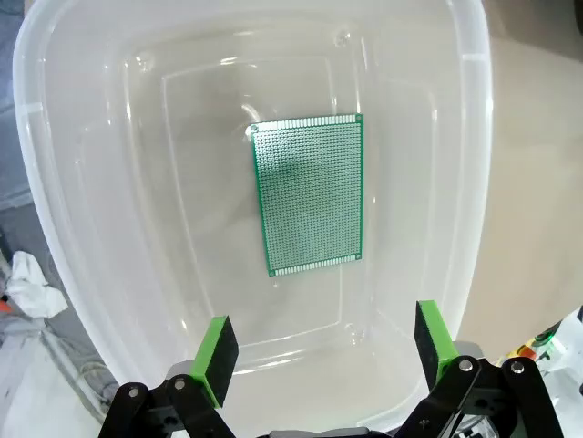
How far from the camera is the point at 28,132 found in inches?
3.62

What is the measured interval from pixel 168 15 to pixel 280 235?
6.86 inches

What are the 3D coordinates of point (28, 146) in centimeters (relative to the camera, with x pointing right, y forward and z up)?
(-9.9, 9.3, 2.9)

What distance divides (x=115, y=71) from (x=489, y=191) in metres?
0.338

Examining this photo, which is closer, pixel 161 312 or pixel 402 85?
pixel 402 85

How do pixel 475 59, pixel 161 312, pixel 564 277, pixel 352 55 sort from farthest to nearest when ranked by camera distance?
pixel 564 277, pixel 161 312, pixel 352 55, pixel 475 59

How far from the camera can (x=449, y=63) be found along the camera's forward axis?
142 millimetres

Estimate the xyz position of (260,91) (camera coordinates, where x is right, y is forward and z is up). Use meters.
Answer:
(-0.021, 0.207, 0.088)

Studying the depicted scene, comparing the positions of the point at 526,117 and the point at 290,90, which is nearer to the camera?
the point at 290,90

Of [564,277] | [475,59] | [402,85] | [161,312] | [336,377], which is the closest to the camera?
[475,59]

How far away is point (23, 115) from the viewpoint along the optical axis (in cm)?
8.8

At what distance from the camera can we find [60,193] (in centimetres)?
11.6

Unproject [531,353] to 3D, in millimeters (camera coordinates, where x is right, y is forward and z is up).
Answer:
(552, 575, -298)

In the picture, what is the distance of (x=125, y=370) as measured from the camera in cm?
14.8

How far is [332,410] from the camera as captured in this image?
0.267 metres

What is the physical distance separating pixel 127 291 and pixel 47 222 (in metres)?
0.096

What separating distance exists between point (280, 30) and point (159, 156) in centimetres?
11.6

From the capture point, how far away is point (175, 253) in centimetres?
23.7

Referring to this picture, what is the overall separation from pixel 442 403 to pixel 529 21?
360 millimetres

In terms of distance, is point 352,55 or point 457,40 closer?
point 457,40

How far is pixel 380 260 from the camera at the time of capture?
278mm

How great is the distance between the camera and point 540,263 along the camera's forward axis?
14.44 inches

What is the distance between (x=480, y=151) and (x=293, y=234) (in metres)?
0.150
